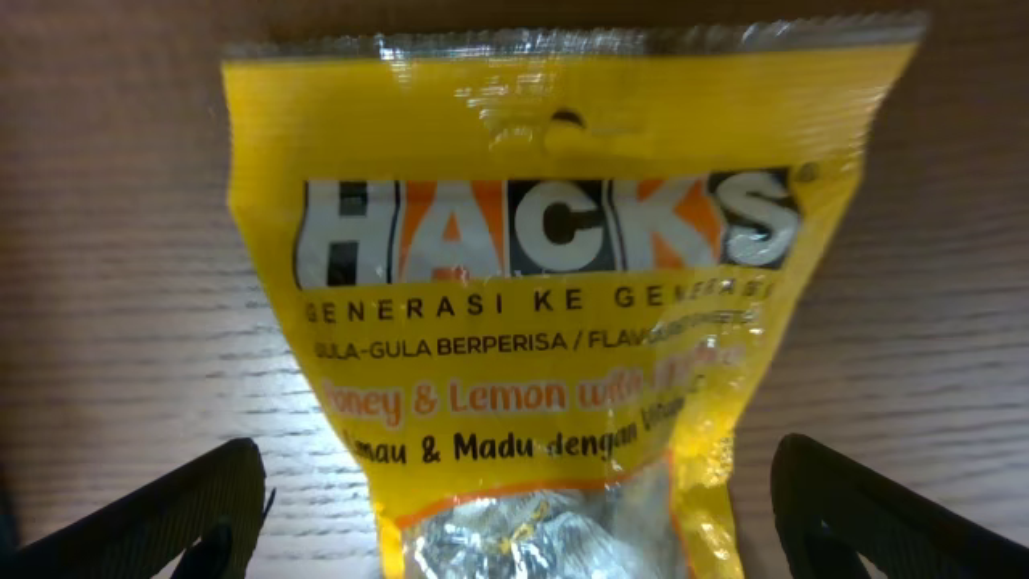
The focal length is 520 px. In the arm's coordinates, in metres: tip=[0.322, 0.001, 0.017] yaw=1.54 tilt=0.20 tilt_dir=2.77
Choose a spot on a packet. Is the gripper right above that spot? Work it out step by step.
Packet: at (537, 203)
Where the gripper would land: (508, 478)
Gap right in the picture ~ 0.005 m
Gap up in the picture ~ 0.049 m
Picture right, in the arm's axes = (cos(yaw), sin(yaw)) = (cos(1.54), sin(1.54)) = (0.031, 1.000)
Picture up, in the arm's axes = (-sin(yaw), cos(yaw)) = (-1.000, 0.031)
Move = gap right * picture right + gap up * picture up = 0.005 * (0.031, 1.000) + 0.049 * (-1.000, 0.031) = (-0.049, 0.007) m
Target = tip + move = (0.322, 0.001) + (-0.049, 0.007) = (0.273, 0.008) m
Distance to move = sqrt((-0.049)**2 + 0.007**2) = 0.049 m
Lined up (within 0.02 m)? 0.049 >= 0.02, so no
